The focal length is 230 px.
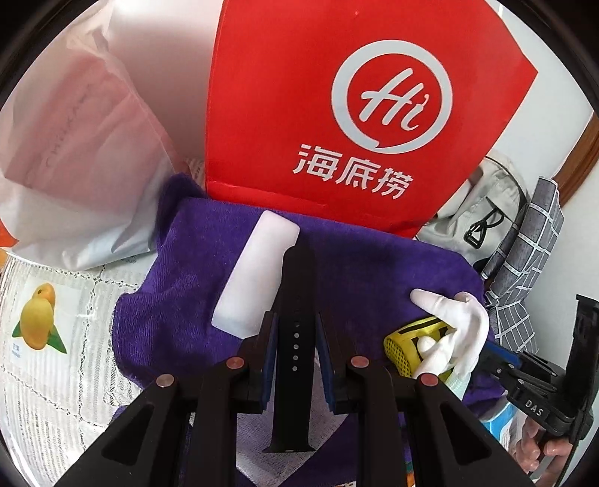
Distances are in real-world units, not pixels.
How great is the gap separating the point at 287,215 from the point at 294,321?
9.9 cm

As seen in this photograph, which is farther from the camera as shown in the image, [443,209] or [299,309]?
[443,209]

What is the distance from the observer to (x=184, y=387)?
0.217ft

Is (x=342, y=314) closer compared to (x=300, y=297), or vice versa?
(x=300, y=297)

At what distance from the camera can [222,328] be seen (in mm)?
142

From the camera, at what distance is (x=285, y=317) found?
0.120 m

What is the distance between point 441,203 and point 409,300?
4.19 inches

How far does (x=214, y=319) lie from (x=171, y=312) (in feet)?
0.096

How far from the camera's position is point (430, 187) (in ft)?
0.560

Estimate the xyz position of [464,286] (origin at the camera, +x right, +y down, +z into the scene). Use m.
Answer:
(0.207, 0.032, 0.228)

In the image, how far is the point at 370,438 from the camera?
0.044 metres

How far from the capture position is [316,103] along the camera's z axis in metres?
0.113

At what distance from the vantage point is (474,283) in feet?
0.722

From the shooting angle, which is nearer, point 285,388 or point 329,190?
point 285,388

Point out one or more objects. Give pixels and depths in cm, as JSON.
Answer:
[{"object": "red paper bag", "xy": [337, 112], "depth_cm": 11.9}, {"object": "holed black strap", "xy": [294, 337], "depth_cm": 11.5}, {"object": "white glove", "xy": [457, 330], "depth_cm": 15.1}, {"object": "white foam block", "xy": [258, 277], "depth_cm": 13.2}]

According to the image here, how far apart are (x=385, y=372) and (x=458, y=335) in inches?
5.16

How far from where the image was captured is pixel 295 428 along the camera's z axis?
89 mm

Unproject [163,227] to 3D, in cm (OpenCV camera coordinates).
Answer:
(-10.6, -2.6, 16.1)
